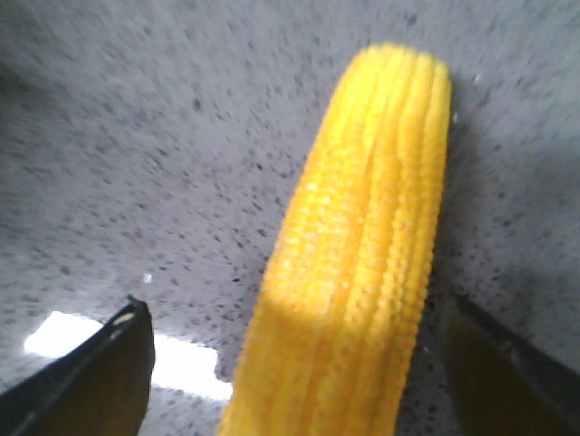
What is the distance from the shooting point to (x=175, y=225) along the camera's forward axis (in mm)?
193

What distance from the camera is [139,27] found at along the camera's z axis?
213 millimetres

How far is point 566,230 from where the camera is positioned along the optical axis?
0.173 metres

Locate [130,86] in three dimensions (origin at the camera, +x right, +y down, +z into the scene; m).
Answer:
(-0.072, -0.059, 0.208)

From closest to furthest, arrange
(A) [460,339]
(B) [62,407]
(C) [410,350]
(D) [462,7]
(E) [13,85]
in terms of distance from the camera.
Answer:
1. (B) [62,407]
2. (A) [460,339]
3. (C) [410,350]
4. (D) [462,7]
5. (E) [13,85]

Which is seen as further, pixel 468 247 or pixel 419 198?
pixel 468 247

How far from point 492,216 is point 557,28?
0.085m

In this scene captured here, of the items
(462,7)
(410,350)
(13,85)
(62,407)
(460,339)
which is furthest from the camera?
(13,85)

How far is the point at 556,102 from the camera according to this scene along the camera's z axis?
18.2 cm

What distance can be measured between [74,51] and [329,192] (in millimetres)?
151

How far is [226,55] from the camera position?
0.672 ft

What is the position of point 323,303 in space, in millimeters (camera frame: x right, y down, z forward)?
(10, 24, 133)

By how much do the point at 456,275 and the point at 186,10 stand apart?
166 millimetres

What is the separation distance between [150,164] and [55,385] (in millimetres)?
139

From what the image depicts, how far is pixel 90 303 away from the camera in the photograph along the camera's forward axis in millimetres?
191

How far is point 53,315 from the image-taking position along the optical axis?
0.192 m

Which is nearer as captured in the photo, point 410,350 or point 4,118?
point 410,350

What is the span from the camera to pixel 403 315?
0.452ft

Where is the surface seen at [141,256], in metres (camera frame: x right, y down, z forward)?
(-0.062, 0.016, 0.192)

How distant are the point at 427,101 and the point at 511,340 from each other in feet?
0.302

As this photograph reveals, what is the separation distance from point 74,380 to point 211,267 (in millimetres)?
114

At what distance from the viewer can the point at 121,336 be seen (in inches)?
3.44

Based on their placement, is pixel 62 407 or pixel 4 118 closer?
pixel 62 407
